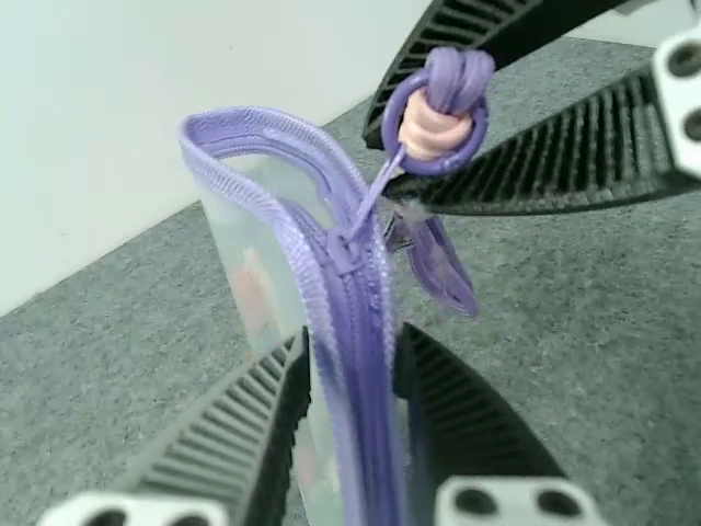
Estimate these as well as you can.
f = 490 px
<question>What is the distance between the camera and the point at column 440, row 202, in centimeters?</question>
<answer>~11.5 centimeters</answer>
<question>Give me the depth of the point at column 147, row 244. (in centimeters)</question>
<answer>~51.3 centimeters</answer>
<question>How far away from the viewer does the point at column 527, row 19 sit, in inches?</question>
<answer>~4.1 inches</answer>
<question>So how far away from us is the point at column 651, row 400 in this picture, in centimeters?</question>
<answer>~28.5 centimeters</answer>
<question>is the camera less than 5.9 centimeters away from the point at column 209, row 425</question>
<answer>nope</answer>
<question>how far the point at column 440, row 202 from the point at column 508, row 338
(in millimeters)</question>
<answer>~247 millimeters</answer>
